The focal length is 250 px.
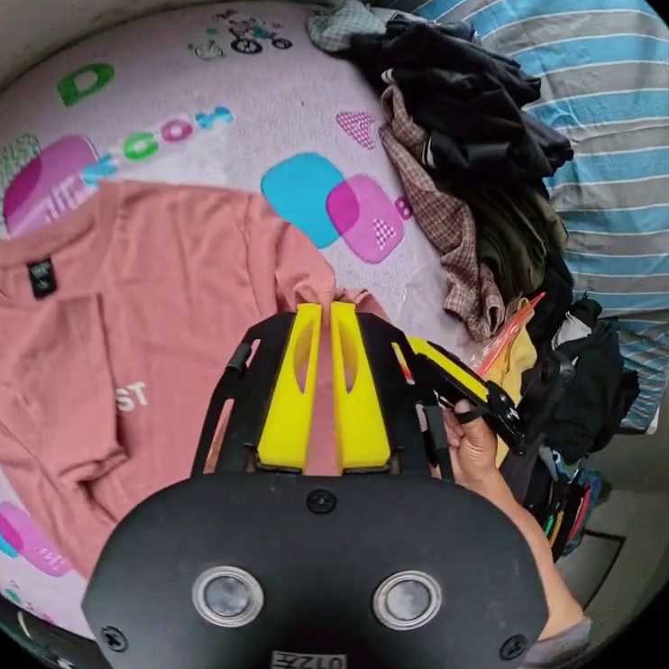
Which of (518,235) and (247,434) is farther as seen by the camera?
(518,235)

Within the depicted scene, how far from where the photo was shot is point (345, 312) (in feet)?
0.387

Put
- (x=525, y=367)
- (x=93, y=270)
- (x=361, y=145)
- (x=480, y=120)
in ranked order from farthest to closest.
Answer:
(x=525, y=367)
(x=361, y=145)
(x=480, y=120)
(x=93, y=270)

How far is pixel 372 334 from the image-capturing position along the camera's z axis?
10.5cm

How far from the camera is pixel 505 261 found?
1.341 feet

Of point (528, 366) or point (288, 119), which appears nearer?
point (288, 119)

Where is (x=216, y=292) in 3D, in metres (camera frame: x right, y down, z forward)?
(-0.122, -0.042, 0.242)

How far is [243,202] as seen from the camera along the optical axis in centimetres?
24.6

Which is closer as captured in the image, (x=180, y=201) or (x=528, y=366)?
(x=180, y=201)

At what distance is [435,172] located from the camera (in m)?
0.337

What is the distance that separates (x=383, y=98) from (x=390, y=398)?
458 millimetres

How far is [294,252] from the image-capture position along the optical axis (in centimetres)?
26.1

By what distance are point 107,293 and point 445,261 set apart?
471 mm

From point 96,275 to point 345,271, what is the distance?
11.58 inches

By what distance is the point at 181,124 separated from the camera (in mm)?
206

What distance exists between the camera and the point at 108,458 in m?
0.173

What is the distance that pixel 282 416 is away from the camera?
0.241 feet

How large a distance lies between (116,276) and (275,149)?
9.90 inches

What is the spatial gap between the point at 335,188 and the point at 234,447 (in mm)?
351

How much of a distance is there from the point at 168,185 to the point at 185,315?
14.3 centimetres

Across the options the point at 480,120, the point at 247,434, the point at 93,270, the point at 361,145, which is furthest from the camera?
the point at 361,145

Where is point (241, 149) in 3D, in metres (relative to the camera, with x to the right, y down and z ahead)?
(-0.115, -0.230, 0.250)

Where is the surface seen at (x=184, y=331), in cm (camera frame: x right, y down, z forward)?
(-15.0, -0.1, 22.8)
